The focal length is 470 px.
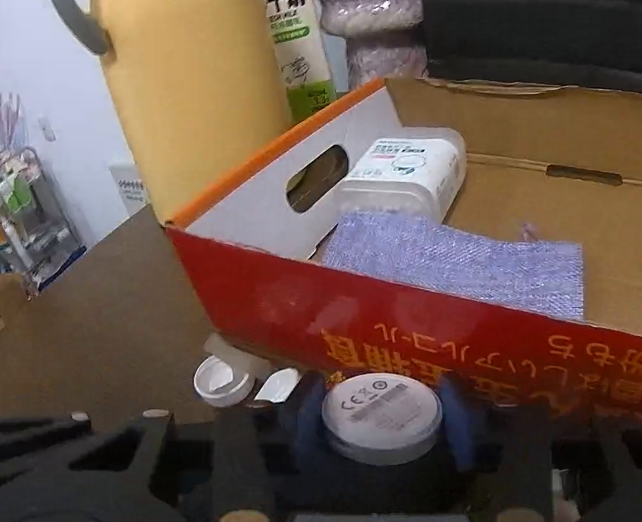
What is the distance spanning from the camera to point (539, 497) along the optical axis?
0.056m

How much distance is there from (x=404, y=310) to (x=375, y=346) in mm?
30

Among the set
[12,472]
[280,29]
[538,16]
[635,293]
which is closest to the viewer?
[12,472]

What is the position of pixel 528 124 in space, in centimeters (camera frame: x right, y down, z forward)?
(14.6, -9.9, 30.5)

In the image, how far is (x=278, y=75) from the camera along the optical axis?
0.351m

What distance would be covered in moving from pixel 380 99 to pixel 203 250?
8.18 inches

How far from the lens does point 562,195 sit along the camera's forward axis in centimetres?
28.5

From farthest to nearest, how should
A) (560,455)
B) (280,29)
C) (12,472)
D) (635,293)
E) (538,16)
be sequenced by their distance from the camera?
1. (280,29)
2. (538,16)
3. (635,293)
4. (12,472)
5. (560,455)

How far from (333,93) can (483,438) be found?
45.4cm

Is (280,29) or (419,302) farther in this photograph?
(280,29)

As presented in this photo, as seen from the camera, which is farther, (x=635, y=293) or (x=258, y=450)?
(x=635, y=293)

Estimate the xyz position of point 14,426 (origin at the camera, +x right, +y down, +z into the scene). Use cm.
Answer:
(-12.0, 6.1, 14.5)

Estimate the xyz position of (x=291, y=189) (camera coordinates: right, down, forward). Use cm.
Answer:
(-1.8, -4.3, 28.6)

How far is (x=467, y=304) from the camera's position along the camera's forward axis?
0.452ft

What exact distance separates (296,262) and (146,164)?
0.223 metres

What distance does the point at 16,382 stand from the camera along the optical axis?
271mm

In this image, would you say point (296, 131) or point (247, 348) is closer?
point (247, 348)

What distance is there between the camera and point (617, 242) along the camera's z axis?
23.6 centimetres

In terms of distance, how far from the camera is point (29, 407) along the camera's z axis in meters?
0.247

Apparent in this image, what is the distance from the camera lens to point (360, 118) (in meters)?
0.331

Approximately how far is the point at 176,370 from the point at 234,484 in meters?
0.192

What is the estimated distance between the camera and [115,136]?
3.492 feet

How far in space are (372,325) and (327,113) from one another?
0.597 ft
